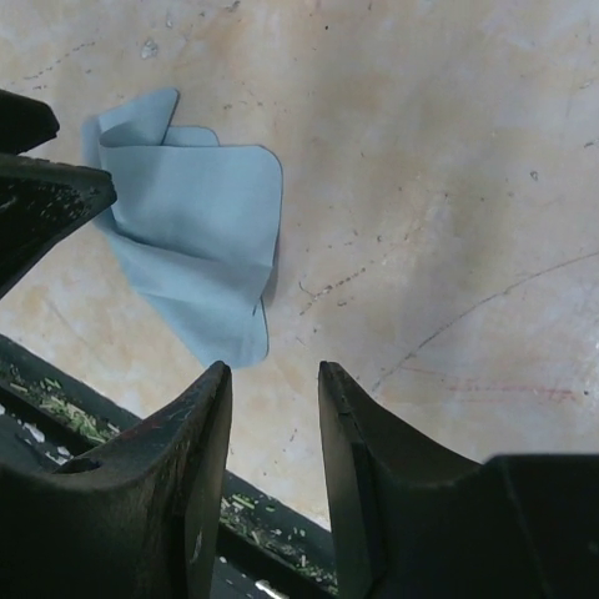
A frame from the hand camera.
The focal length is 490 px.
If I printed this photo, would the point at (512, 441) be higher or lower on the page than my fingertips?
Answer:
Lower
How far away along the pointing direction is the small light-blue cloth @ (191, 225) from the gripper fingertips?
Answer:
81 millimetres
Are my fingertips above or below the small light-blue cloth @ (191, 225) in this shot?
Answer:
Below
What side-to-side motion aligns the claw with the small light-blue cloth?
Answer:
Left by 38 millimetres
